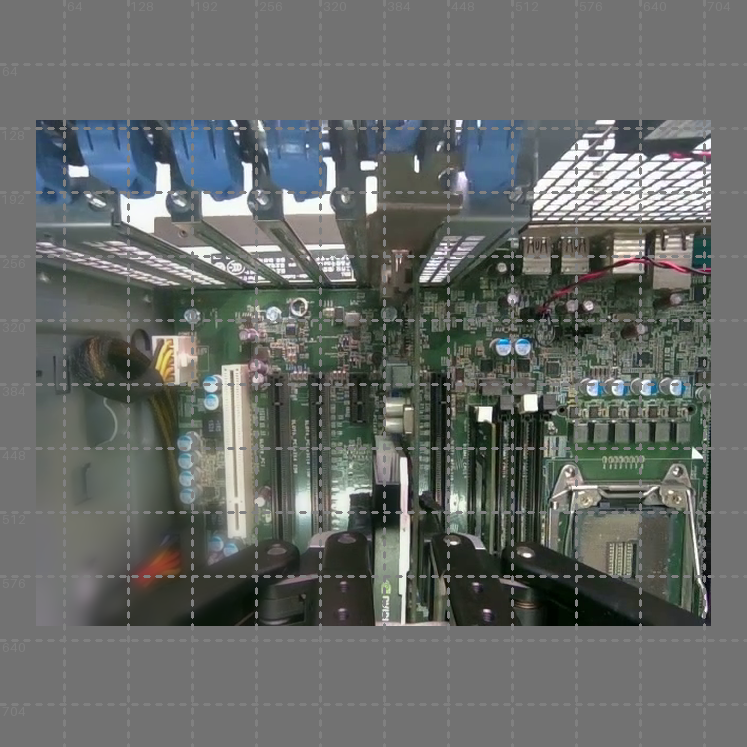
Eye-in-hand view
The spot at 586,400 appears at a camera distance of 0.212 m.
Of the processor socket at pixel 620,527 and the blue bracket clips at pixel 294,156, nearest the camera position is the blue bracket clips.
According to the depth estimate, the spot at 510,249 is 0.199 m from the camera.
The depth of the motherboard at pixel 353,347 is 0.212 m.
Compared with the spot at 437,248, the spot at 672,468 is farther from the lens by 0.083 m.
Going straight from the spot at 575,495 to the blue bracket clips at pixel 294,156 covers 0.204 m.
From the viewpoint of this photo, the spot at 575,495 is 0.212 m away.
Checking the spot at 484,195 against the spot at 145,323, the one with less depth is the spot at 484,195.
